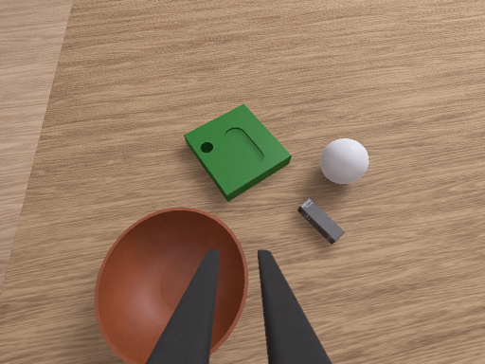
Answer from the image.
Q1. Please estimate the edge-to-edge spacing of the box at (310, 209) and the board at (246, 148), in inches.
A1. approx. 2in

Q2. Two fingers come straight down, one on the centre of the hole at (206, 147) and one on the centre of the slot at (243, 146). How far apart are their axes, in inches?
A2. approx. 2in

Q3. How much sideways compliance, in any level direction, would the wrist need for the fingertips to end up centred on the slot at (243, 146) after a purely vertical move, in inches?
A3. approx. 6in

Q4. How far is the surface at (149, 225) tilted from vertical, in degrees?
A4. approx. 13 degrees

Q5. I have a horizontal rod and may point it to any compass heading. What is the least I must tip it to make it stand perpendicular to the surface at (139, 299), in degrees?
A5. approx. 47 degrees

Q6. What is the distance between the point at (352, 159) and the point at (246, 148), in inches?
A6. approx. 5in

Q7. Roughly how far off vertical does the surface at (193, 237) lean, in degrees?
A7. approx. 43 degrees

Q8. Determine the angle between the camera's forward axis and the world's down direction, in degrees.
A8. approx. 27 degrees

